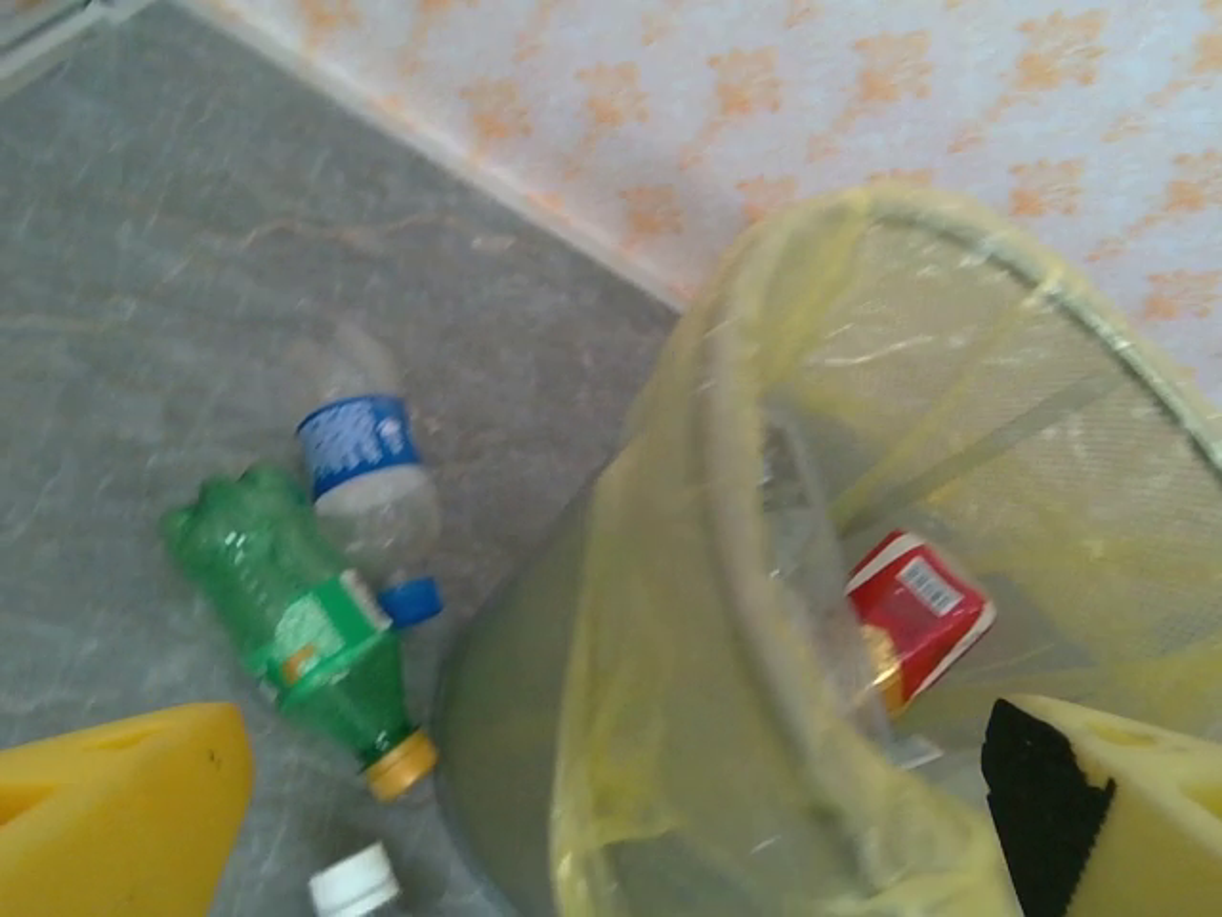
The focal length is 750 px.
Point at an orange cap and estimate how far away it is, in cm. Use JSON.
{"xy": [392, 774], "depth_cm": 32.4}
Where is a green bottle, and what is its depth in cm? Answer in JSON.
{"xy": [312, 635], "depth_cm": 31.3}
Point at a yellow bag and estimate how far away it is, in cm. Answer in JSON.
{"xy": [978, 402], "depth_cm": 31.8}
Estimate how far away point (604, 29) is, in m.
0.510
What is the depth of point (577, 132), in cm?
57.0
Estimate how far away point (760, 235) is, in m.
0.200
